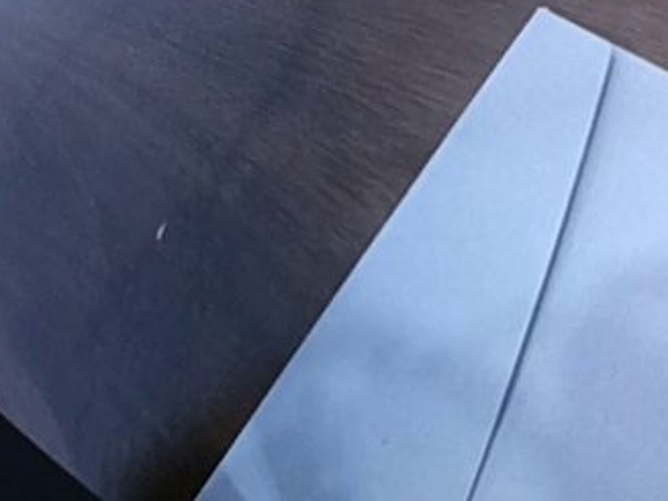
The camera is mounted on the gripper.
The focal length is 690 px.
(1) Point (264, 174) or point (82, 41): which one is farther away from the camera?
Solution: point (82, 41)
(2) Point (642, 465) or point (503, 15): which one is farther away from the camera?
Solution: point (503, 15)
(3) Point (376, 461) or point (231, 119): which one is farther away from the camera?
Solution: point (231, 119)
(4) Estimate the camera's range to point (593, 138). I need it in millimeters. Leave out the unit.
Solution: 98
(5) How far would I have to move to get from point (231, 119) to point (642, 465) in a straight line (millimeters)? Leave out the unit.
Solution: 115
